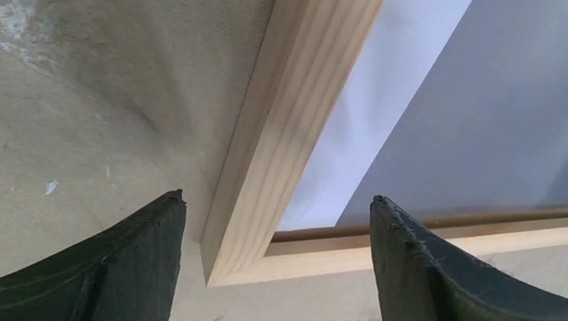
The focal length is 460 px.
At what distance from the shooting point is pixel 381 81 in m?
0.15

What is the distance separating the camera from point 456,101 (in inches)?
6.65

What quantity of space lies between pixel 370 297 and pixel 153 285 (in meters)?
0.22

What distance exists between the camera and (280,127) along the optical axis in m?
0.14

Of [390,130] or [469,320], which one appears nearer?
[469,320]

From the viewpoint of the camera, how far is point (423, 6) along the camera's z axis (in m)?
0.13

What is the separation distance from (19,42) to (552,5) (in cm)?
16.1

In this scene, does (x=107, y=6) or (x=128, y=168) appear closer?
(x=107, y=6)

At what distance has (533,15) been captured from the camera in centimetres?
14.7

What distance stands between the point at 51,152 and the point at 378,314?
26.6 cm

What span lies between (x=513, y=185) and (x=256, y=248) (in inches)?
5.43

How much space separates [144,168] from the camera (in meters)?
0.16

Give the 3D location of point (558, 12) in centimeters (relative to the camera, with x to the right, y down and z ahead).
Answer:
(9.4, -5.1, 14.9)

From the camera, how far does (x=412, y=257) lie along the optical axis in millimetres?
95

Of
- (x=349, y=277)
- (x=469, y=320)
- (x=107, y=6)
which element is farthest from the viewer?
(x=349, y=277)

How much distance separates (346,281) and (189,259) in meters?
0.11

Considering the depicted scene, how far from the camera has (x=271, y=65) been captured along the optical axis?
128 mm

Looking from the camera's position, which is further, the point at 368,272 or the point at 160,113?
the point at 368,272

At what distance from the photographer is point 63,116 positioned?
0.447ft

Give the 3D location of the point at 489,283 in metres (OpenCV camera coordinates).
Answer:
(0.035, 0.021, 0.079)

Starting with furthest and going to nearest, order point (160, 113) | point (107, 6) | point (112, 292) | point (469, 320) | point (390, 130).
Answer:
point (390, 130), point (160, 113), point (107, 6), point (112, 292), point (469, 320)

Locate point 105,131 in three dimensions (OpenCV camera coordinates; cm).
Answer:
(-5.5, -0.9, 14.5)
